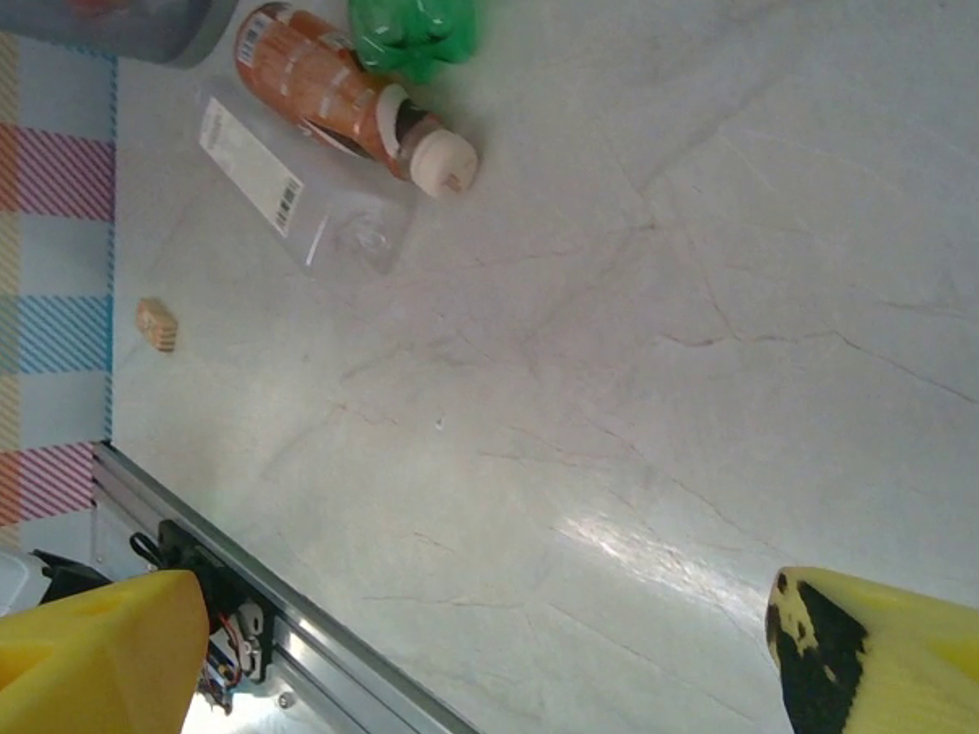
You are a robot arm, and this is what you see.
How far the fingers are from the crumpled green plastic bottle? roughly 27.9 cm
Tell me how to nudge the arm so it's aiming right at the white barcode label. Just 12.7 cm to the left and 1.1 cm up.
Quick check: fingertips to the white barcode label, along the approach axis, how far? 30.8 cm more.
